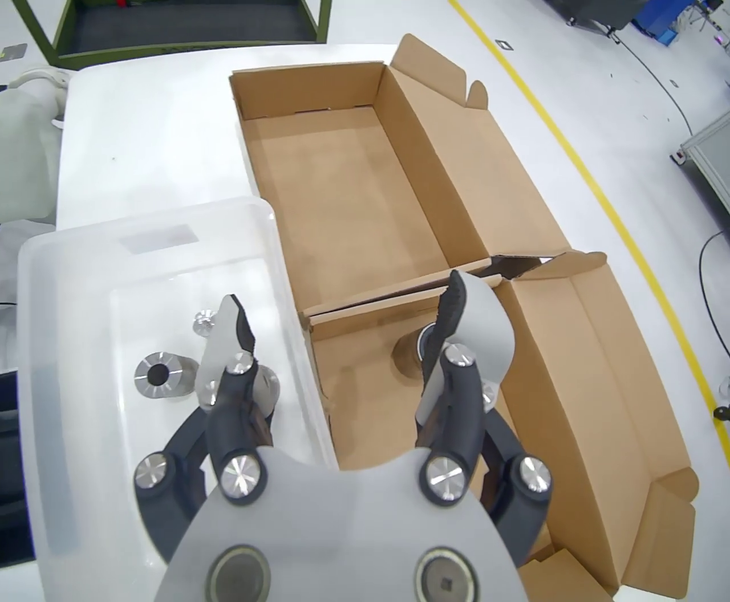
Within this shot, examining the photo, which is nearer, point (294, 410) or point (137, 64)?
point (294, 410)

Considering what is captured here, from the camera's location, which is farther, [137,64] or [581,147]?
[581,147]

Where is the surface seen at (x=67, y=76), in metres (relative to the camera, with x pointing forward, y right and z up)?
(0.413, -0.490, 0.365)

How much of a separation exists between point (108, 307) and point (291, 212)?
22.2 cm

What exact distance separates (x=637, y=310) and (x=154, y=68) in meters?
1.894

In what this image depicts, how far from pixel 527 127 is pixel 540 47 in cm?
113.1

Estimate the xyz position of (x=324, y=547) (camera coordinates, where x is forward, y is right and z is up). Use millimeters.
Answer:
(49, -6, -48)

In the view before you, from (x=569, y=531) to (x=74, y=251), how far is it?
0.537m

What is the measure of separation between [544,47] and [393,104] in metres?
2.651

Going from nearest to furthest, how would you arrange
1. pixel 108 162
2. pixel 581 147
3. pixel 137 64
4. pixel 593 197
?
1. pixel 108 162
2. pixel 137 64
3. pixel 593 197
4. pixel 581 147

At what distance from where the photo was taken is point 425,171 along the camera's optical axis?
35.7cm

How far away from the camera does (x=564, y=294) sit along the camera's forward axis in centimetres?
36.9

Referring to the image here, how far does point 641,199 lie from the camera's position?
1.524 meters

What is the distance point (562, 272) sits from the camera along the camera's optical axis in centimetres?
35.3

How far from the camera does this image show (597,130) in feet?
5.473

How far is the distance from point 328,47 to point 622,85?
3.086 metres

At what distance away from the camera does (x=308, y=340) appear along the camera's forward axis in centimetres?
26.2

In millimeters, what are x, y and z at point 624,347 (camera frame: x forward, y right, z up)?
(374, 392, -83)

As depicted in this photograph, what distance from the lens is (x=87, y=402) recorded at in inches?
9.76

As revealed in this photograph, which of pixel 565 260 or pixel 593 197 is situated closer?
pixel 565 260

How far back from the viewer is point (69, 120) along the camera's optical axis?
13.43 inches

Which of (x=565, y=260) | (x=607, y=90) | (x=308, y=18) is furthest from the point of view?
(x=607, y=90)

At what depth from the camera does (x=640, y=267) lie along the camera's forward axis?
4.328ft
